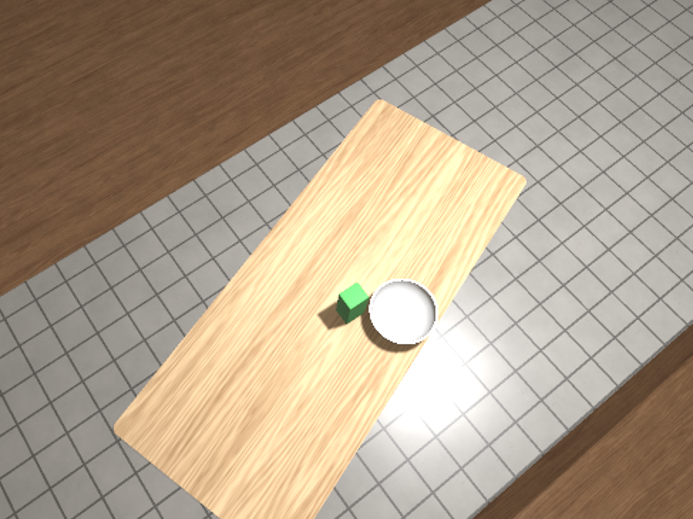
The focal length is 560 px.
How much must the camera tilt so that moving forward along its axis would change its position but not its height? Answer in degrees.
66

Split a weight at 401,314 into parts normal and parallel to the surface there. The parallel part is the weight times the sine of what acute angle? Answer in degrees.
0

